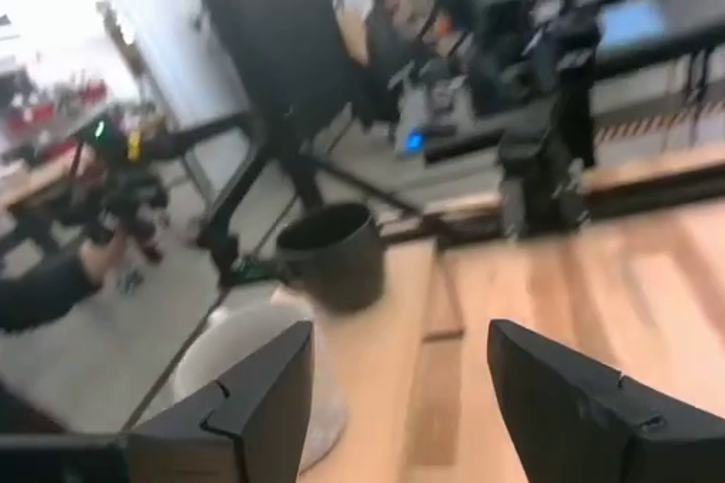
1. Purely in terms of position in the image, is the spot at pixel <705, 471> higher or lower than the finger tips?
lower
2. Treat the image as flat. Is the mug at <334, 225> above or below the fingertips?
above
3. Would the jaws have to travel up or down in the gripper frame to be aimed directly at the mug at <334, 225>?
down
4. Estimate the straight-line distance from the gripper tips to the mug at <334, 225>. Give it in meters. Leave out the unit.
0.399
